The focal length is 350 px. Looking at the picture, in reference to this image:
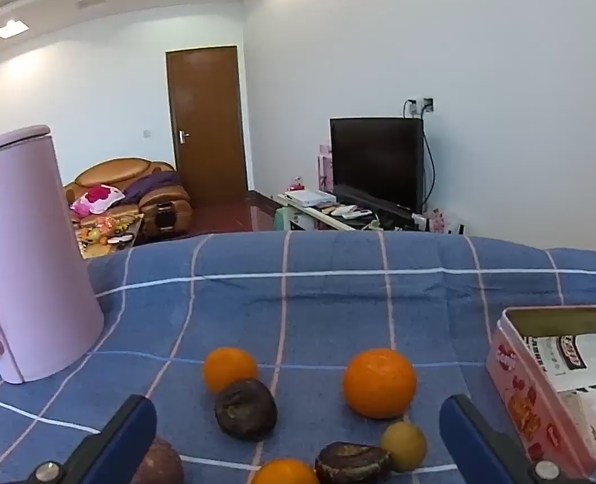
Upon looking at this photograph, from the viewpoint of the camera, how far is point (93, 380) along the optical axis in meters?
0.228

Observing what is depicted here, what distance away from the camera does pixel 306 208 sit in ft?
6.735

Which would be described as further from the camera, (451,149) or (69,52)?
(69,52)

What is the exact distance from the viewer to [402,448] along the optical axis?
0.484ft

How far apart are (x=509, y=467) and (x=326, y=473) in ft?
0.341

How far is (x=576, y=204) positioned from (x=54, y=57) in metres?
4.894

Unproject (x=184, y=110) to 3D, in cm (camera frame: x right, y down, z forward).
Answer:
(-137.3, -166.7, 386.7)

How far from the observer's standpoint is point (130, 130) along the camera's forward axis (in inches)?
143.59

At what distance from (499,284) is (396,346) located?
12.0cm

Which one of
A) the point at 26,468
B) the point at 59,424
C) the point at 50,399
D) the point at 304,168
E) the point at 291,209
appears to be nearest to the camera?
the point at 26,468

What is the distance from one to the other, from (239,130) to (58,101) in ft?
7.799

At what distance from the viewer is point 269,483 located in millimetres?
124

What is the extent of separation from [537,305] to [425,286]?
116 millimetres

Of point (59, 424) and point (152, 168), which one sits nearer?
point (59, 424)

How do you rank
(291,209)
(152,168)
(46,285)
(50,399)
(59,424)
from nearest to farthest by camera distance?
1. (59,424)
2. (50,399)
3. (46,285)
4. (291,209)
5. (152,168)

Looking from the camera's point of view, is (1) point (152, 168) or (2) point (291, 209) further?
(1) point (152, 168)

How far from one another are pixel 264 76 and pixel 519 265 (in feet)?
12.101

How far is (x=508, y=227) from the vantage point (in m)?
1.200

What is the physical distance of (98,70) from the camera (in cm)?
327.7

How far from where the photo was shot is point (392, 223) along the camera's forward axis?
1.588m

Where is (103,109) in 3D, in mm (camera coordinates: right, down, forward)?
(-2279, -1688, 3427)

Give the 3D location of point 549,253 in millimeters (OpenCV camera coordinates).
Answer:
(261, 0, 289)

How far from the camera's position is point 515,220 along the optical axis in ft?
3.823
